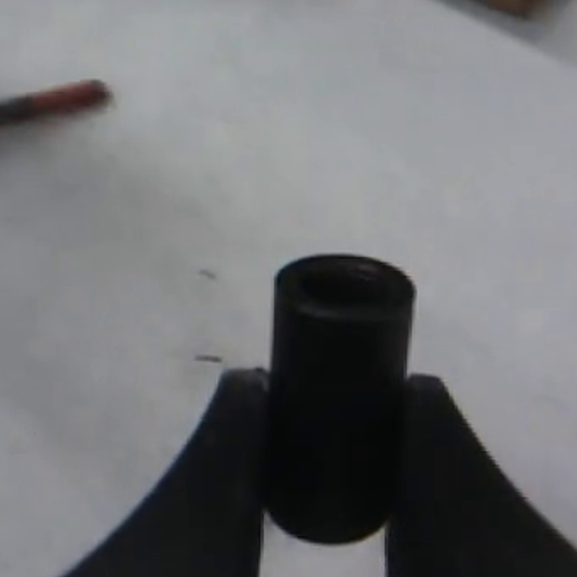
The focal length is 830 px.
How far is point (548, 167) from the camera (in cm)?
29.9
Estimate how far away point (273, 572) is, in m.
0.260
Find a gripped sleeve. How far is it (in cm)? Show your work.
Location: (341, 373)
Opposite edges: (268, 394), (402, 404)
Apparent span = √((402 - 268)² + (404 - 394)²) = 134 px
Physical span ≈ 1.8 cm
Depth = focal length × physical span / apparent span = 830 × 1.8 / 134 = 11.1 cm
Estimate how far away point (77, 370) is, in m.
0.292
